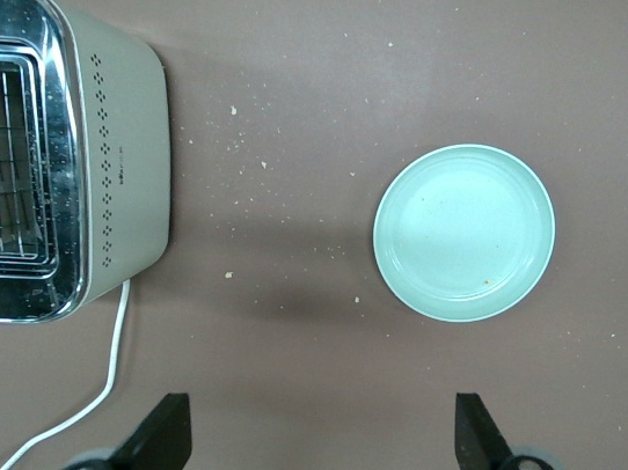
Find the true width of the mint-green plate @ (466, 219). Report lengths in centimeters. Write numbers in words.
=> twenty centimetres
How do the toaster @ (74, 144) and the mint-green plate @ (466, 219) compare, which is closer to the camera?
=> the toaster
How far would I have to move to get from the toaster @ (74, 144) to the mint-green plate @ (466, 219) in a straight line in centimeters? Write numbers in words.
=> thirty-eight centimetres
